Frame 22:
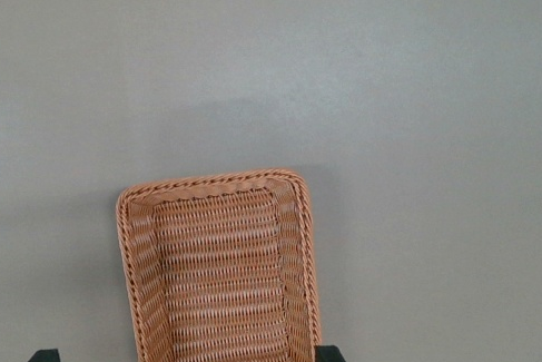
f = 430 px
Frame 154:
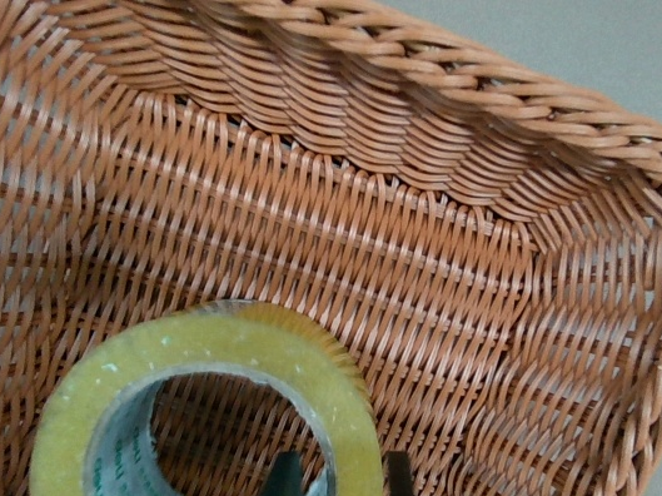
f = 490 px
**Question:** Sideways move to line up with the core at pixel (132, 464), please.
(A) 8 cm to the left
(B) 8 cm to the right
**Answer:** (A)

